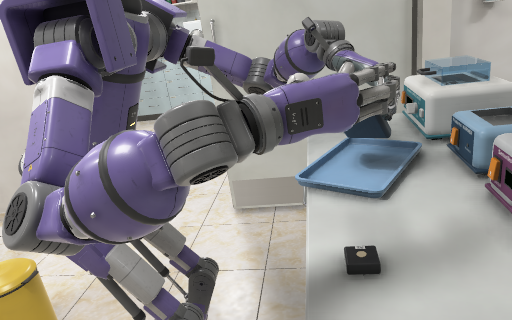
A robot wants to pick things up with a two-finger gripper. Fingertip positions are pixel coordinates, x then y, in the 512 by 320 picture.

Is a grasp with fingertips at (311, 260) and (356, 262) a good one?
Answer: No

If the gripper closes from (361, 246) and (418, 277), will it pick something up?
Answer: No

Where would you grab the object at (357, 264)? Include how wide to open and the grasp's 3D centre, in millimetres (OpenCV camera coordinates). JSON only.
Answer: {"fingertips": [[336, 264], [388, 262]], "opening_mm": 62, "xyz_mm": [131, 128, 467]}

